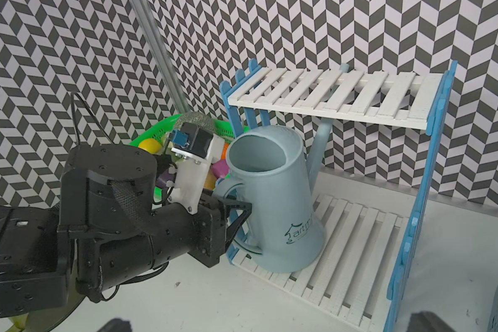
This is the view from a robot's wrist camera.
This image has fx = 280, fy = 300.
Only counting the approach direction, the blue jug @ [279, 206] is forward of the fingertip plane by 9.4 inches.
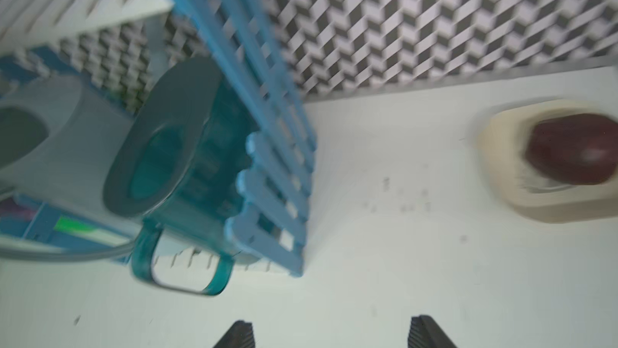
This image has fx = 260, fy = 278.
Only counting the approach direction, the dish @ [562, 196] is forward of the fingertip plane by 7.8 inches.
